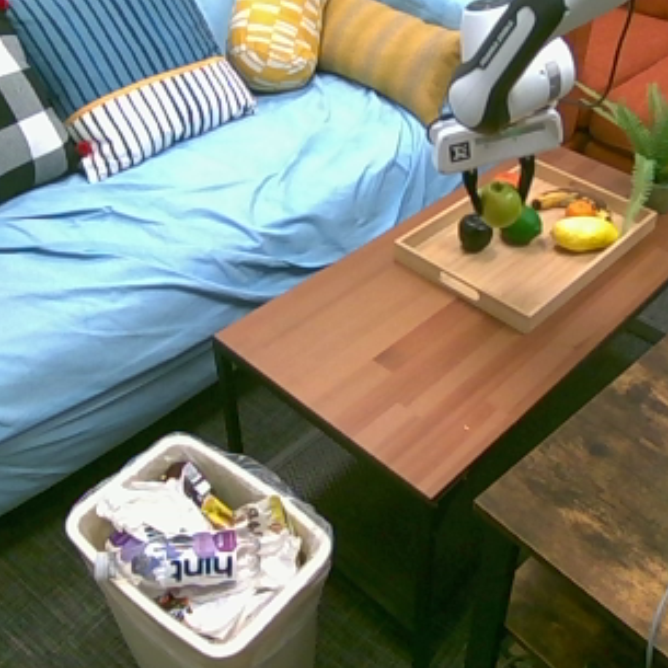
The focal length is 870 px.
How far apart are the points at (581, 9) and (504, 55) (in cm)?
11.1
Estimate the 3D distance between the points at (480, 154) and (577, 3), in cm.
37.9
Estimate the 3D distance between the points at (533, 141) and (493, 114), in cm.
23.5
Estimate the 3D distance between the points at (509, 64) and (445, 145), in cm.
26.1
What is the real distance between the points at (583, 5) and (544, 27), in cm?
4.8
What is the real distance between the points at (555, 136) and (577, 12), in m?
0.369
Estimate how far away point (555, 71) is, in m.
1.127
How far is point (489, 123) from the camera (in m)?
1.105
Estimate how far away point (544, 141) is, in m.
1.316
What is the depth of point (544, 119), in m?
1.291
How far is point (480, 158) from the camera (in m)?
1.308
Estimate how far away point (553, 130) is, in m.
1.307
